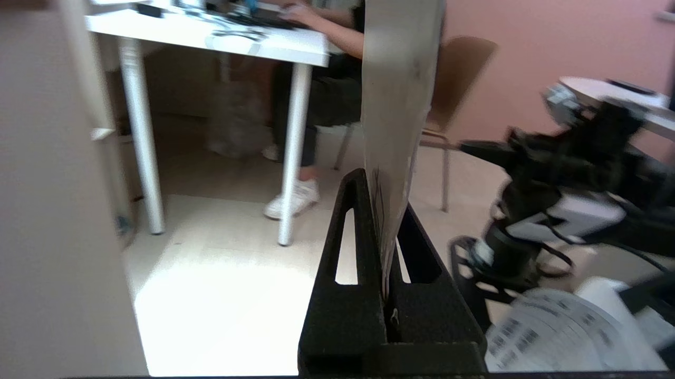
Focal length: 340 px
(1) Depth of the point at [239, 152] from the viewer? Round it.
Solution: 1.79 m
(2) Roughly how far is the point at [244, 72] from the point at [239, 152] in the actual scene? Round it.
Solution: 0.49 m
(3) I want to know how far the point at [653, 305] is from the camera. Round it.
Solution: 0.21 m
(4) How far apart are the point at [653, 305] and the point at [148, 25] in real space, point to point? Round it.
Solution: 1.07 m
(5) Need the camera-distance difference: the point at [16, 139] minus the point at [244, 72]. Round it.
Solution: -1.69 m
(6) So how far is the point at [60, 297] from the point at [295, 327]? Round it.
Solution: 0.82 m
